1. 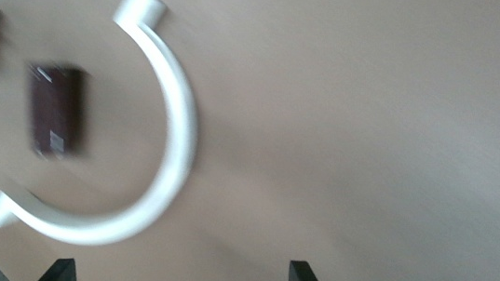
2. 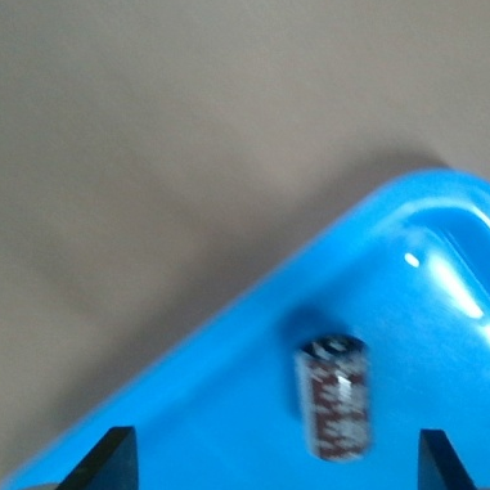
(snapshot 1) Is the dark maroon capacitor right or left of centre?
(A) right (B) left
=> B
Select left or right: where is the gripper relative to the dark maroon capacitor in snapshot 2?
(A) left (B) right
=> A
